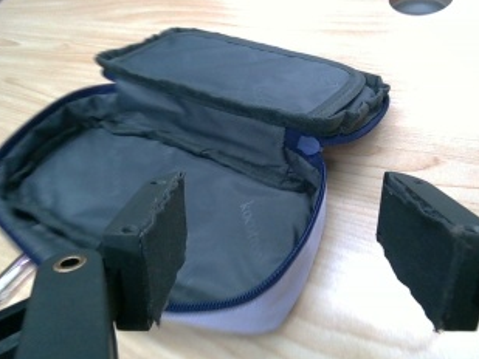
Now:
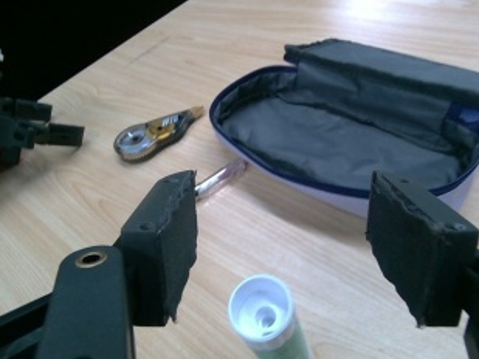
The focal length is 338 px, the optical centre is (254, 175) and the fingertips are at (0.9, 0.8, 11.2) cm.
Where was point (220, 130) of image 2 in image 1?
out of view
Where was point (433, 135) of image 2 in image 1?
[281, 164]
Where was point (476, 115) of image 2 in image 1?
[315, 145]
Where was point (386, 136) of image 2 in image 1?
[227, 174]
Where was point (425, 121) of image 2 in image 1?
[265, 151]
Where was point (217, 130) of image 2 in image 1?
out of view
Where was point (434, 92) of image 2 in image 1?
[262, 116]
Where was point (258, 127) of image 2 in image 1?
[67, 183]
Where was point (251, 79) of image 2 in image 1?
[52, 114]
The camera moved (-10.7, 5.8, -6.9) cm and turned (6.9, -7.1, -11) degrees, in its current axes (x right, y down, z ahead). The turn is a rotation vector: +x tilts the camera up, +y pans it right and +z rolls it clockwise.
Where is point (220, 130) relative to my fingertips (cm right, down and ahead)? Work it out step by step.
Match in image 1: out of view, so can't triangulate
Estimated depth: about 28.9 cm
Right of the camera = (x - centre x) * depth / focal length = (220 - 254) * 28.9 / 338 = -2.9 cm
Down from the camera = (y - centre y) * depth / focal length = (130 - 175) * 28.9 / 338 = -3.8 cm
From the fingertips = (right, down, depth) - fingertips = (-2.9, -3.8, 28.9) - (0.9, 0.8, 11.2) = (-3.8, -4.6, 17.7) cm
Between the fingers? no
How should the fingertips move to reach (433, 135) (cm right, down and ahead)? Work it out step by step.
Match in image 1: (281, 164)
Lens distortion: small
With the camera's turn undone = (281, 164) rotated by (-6.9, 7.1, 11) degrees = (321, 214)
Parallax in x = 321 - 433 = -112 px
Pixels from centre = 321 - 254 = 67 px
Depth = (focal length * move right - pixels from centre * move ahead) / parallax = (338 * (-10.7) - 67 * (-6.9)) / (-112) = (-3616.6 - (-462.3)) / (-112) = -3154.3 / (-112) = 28.2 cm
Right of the camera: about 15.1 cm
Down from the camera: about -3.4 cm
From the fingertips = (right, down, depth) - fingertips = (15.1, -3.4, 28.2) - (0.9, 0.8, 11.2) = (14.2, -4.2, 17.0) cm
Between the fingers? no
